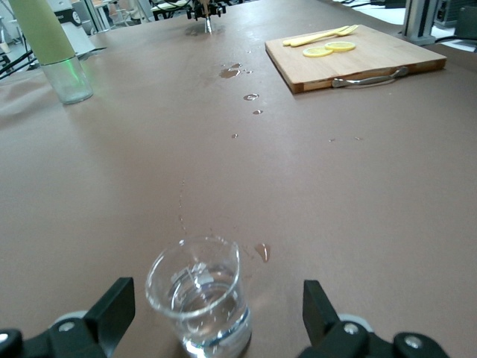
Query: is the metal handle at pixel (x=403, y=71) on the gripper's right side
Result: Yes
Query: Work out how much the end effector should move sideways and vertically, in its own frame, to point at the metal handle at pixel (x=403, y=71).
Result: Right: 0.264 meters, up: 0.194 meters
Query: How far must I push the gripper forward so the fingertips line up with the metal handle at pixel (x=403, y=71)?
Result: 0.297 meters
